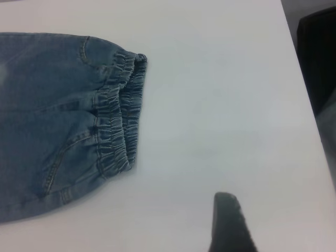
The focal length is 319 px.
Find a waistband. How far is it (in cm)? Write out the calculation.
Pixel: (118, 120)
Opposite edges: (97, 111), (139, 116)
Apparent size = sqrt((139 - 97)^2 + (116 - 111)^2) = 42 px
Real size: about 6.6 cm
Depth = focal length * real size / apparent size = 319 * 6.6 / 42 = 50.1 cm
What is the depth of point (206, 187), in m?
0.44
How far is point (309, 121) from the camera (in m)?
0.47
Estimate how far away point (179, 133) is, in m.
0.48
